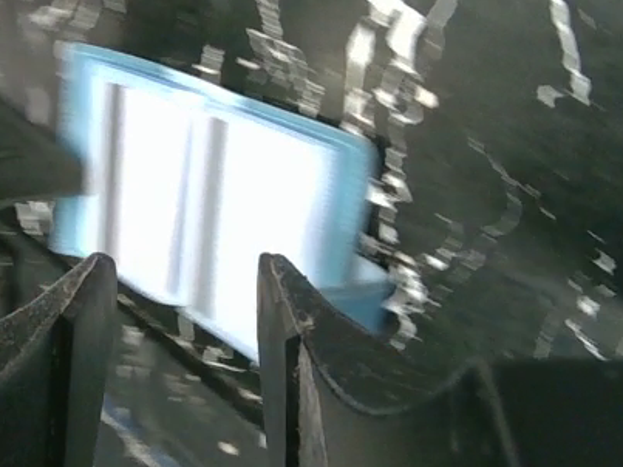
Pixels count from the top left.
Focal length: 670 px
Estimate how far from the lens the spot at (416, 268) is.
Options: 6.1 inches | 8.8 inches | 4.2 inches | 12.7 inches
8.8 inches
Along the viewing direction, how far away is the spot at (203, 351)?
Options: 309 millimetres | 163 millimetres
309 millimetres
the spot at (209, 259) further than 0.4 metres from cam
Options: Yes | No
No
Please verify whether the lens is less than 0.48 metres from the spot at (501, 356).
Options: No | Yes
Yes
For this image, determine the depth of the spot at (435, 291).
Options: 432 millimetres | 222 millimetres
222 millimetres
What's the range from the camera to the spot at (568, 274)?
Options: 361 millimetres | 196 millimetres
196 millimetres
